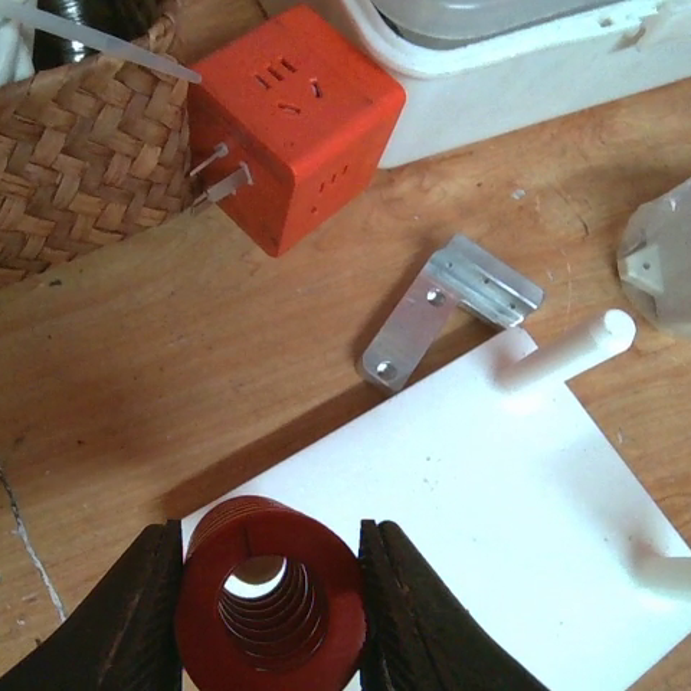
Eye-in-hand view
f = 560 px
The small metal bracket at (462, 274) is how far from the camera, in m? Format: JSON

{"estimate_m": 0.230}

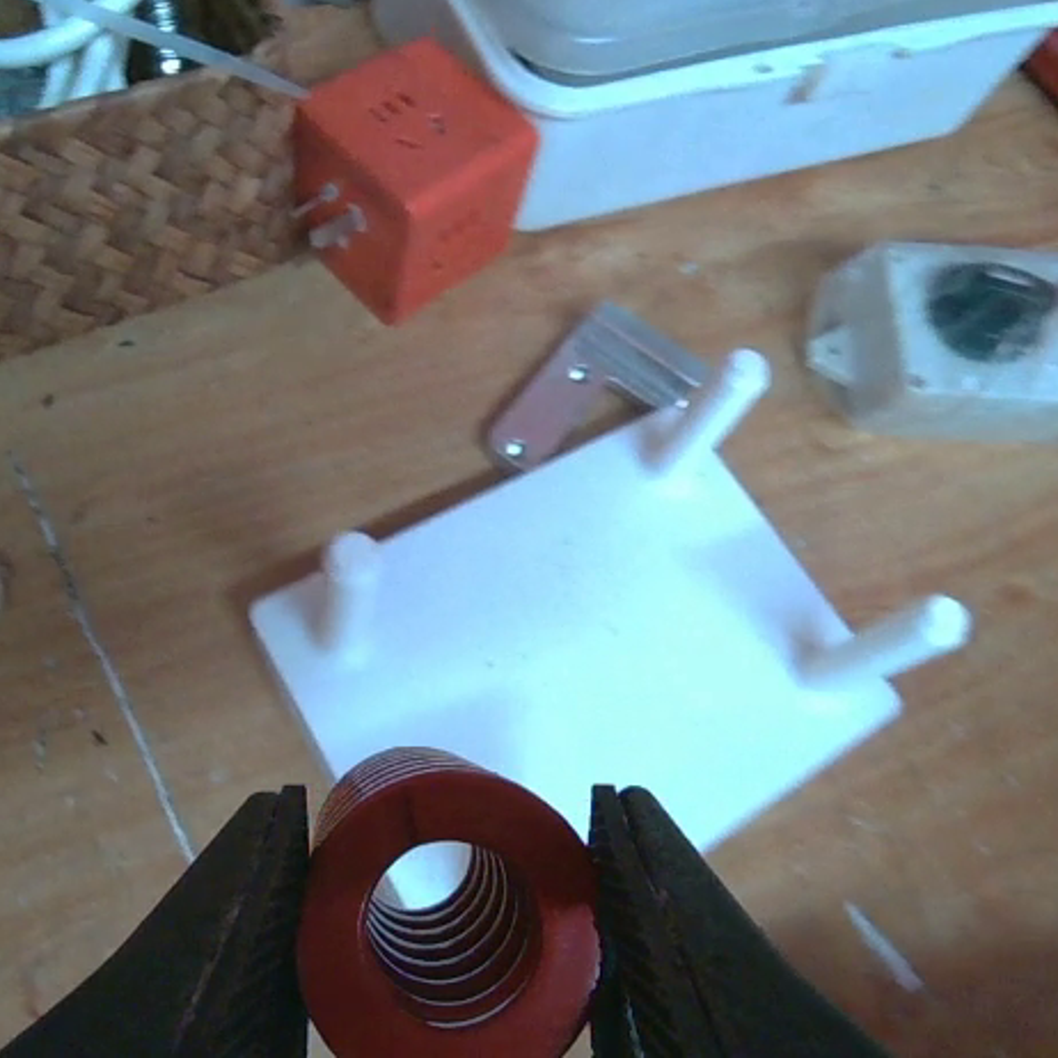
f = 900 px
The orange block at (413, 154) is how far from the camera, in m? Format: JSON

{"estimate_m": 0.273}

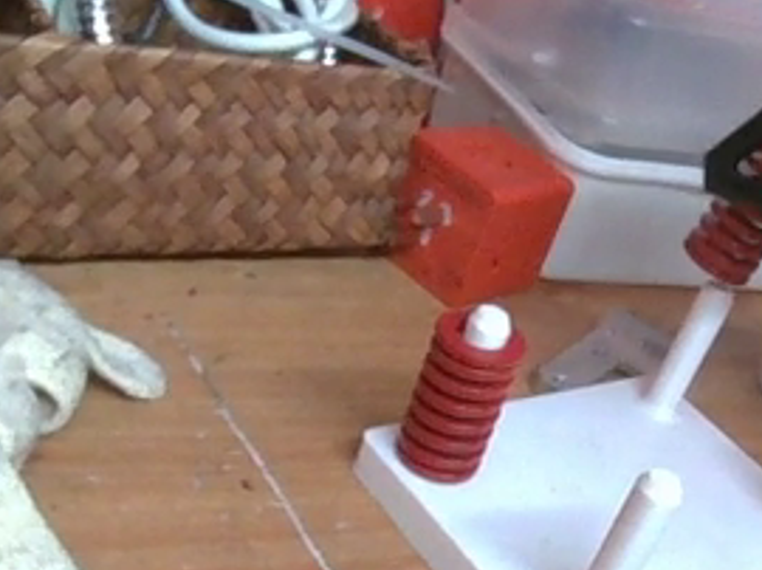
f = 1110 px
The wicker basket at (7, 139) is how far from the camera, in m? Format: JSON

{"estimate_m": 0.363}

